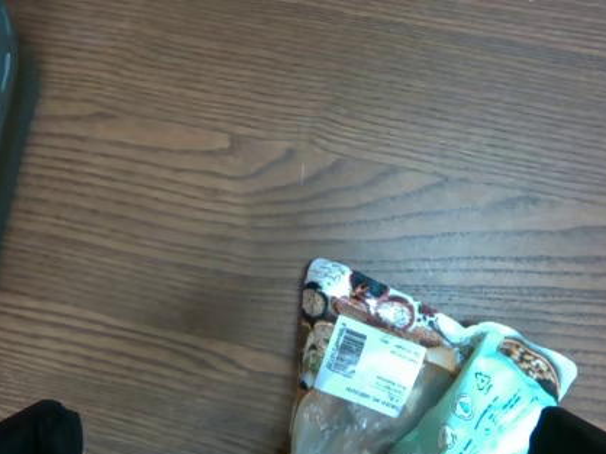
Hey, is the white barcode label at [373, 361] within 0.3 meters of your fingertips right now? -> Yes.
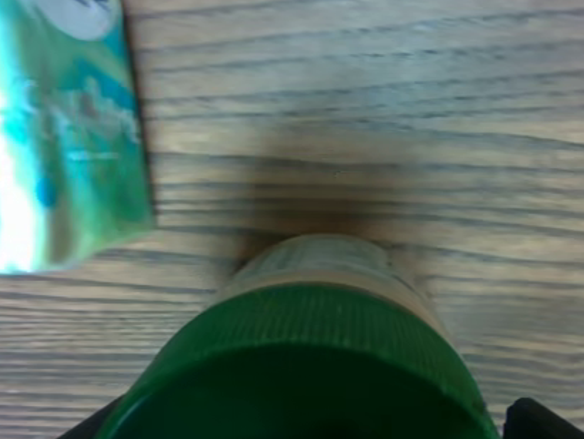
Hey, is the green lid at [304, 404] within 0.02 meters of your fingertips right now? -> No.
